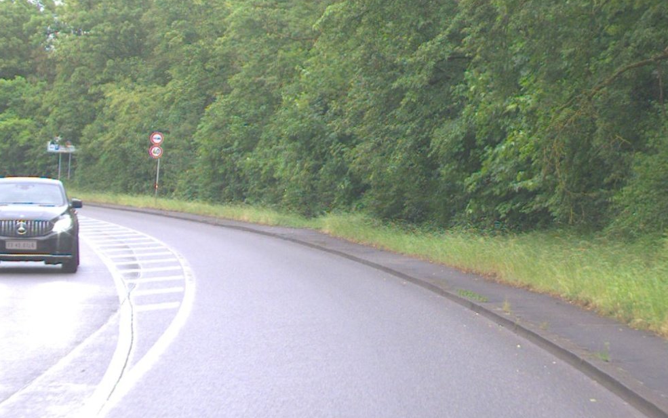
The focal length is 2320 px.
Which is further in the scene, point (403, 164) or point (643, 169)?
point (403, 164)

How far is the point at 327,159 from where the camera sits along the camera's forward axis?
2985 inches

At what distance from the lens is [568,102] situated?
45677mm

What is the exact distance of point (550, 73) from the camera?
54290 mm

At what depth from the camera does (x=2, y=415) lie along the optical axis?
1561 cm

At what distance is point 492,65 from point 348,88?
1261 centimetres

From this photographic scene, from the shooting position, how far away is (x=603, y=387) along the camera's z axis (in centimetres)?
1815

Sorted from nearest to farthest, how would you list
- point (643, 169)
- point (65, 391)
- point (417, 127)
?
point (65, 391), point (643, 169), point (417, 127)

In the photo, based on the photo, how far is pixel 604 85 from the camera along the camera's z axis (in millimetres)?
45343

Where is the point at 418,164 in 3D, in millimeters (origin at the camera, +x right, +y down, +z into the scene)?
(2193, -1144, 60056)

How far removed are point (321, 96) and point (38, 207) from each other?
113ft

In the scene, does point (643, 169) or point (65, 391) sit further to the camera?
point (643, 169)

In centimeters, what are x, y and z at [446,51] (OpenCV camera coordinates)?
(284, -395, 5867)

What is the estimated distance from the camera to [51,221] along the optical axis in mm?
43243

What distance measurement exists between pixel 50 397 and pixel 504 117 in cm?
3877

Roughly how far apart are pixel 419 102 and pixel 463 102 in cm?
113

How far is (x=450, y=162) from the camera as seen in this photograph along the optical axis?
63760 millimetres

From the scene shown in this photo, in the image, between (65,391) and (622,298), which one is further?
(622,298)

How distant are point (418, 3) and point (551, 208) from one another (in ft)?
26.9

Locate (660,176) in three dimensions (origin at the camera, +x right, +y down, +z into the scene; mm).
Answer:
(6001, -607, 42564)

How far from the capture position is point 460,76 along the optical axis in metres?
62.8

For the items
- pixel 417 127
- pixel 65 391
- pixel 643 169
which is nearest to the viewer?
pixel 65 391

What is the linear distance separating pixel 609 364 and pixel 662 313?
240 inches
